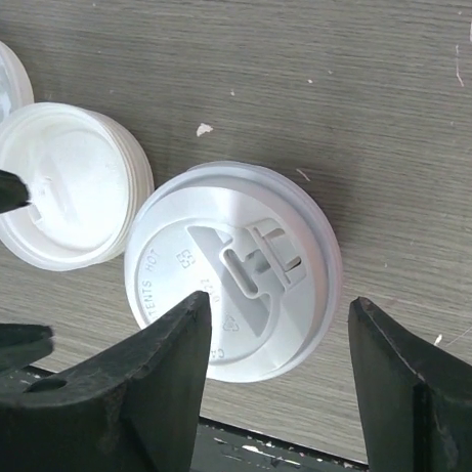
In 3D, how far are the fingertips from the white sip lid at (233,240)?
2.9 cm
